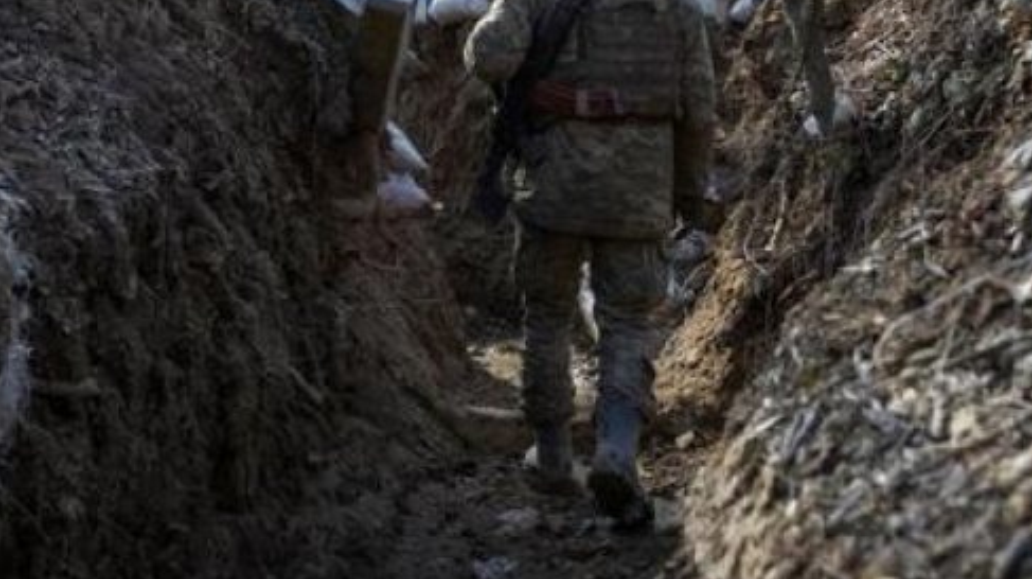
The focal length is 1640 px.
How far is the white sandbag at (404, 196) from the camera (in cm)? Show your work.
Edges: (376, 197), (431, 197)
Physical size ≈ 20.2 cm
Apparent size = 431 − 376 = 55 px
Distance = focal length × physical size / apparent size = 1640 × 20.2 / 55 = 602.3 cm
